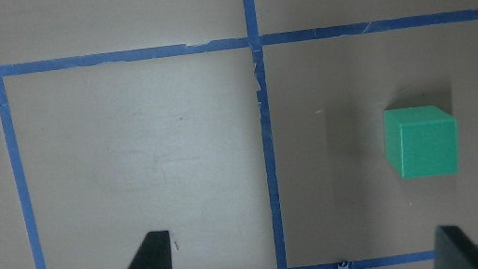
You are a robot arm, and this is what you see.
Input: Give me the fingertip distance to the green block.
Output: 23.8 centimeters.
